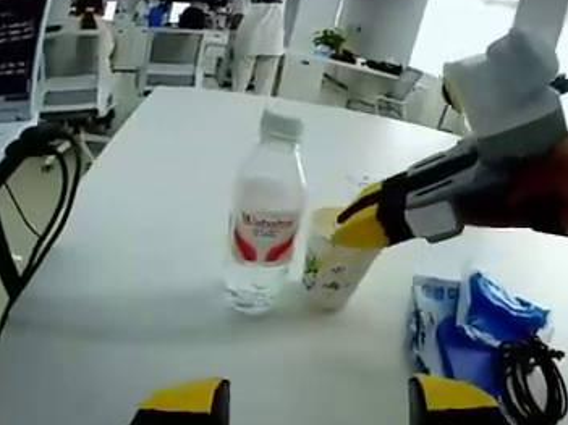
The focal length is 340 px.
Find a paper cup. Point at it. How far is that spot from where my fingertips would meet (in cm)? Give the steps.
Where the fingertips would meet: pixel (313, 363), depth ≈ 12.4 cm
Paper cup: pixel (332, 273), depth ≈ 29.6 cm
Forward = object depth − fingertip depth = 29.6 − 12.4 = 17.2 cm
Right of the fingertips ≈ 1.4 cm
Down from the fingertips ≈ -1.4 cm
Distance = √(forward² + right² + down²) = √(17.2² + 1.4² + (-1.4)²) = 17.3 cm
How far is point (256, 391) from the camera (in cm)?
23.6
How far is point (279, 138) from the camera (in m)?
0.223
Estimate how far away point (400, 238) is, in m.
0.226
